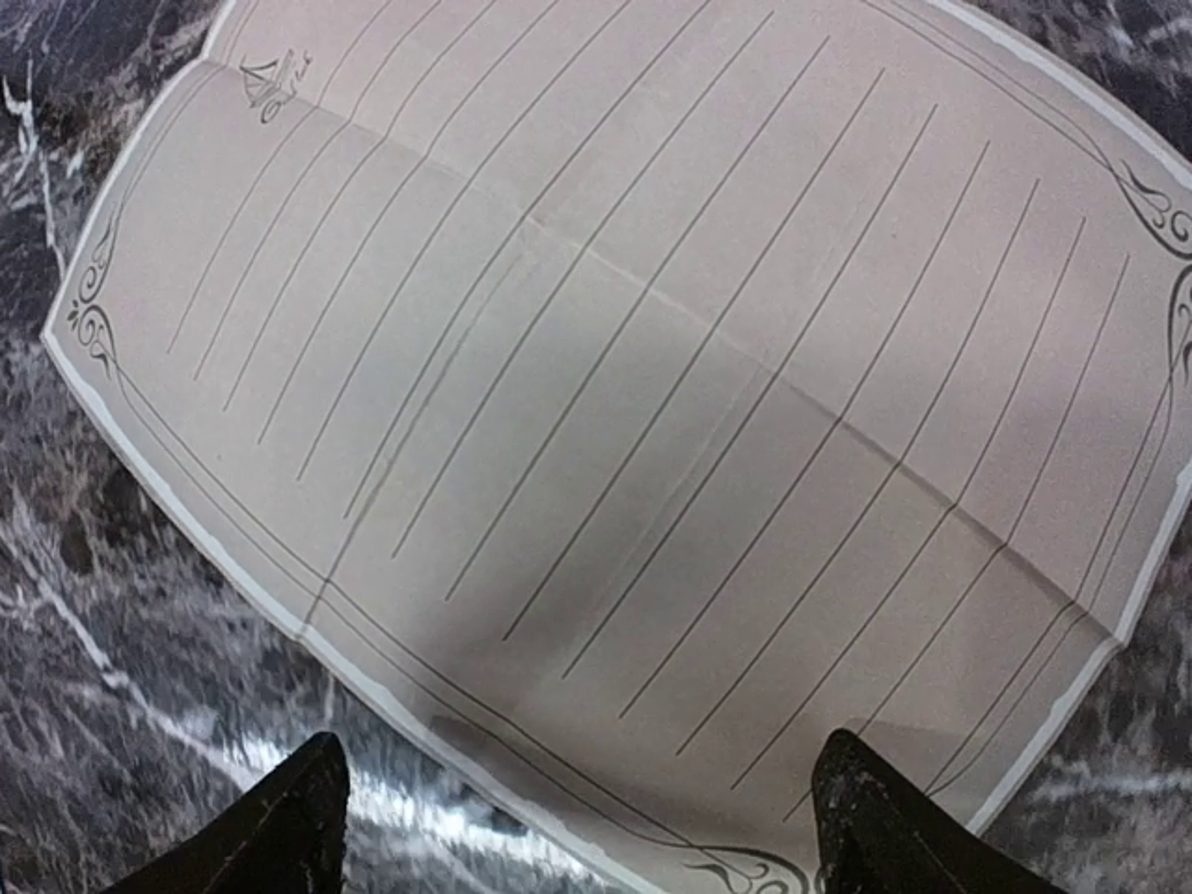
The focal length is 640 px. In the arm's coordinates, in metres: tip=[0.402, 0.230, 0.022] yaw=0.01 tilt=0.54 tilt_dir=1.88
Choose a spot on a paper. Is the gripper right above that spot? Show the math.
Paper: pixel (673, 386)
Spot straight below the gripper: (590, 751)
Gap right in the picture: about 0.014 m
Gap up in the picture: about 0.062 m
Picture right, in the arm's axes = (cos(yaw), sin(yaw)) = (cos(0.01), sin(0.01)) = (1.000, 0.010)
Picture up, in the arm's axes = (-sin(yaw), cos(yaw)) = (-0.010, 1.000)
Move = gap right * picture right + gap up * picture up = 0.014 * (1.000, 0.010) + 0.062 * (-0.010, 1.000) = (0.013, 0.062) m
Goal = tip + move = (0.402, 0.230) + (0.013, 0.062) = (0.415, 0.292) m
Distance to move = sqrt(0.013^2 + 0.062^2) = 0.063 m
Lined up (within 0.02 m)? 0.063 >= 0.02, so no
